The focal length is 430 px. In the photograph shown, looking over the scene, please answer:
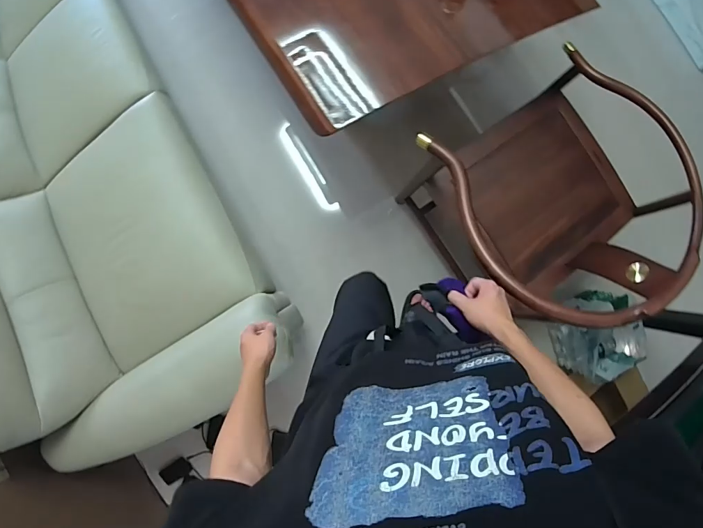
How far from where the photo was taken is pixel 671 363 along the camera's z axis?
1.476 m

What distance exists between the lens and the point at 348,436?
351 millimetres

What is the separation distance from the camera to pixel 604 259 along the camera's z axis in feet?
3.543

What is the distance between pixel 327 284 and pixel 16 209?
46.02 inches

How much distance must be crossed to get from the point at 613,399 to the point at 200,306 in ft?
4.694

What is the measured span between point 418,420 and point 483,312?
0.341m

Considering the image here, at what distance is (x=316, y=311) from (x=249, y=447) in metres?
1.043

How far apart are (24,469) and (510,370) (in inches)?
55.89

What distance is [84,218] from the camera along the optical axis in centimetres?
119.5

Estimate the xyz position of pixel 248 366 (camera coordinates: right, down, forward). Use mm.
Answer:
(-168, 168, 674)

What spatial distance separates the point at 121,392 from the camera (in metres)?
1.078

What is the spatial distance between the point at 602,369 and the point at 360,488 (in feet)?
4.382

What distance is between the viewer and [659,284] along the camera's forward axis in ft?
2.581

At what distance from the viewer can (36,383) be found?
920 mm

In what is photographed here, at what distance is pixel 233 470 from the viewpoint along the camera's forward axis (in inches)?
17.35

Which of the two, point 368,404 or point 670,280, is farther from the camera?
point 670,280

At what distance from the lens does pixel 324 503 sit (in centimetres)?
26.5

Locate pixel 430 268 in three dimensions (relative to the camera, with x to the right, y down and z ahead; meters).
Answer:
(0.290, 0.016, 1.556)

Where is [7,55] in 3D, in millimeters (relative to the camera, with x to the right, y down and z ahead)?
(-1494, -953, 1271)
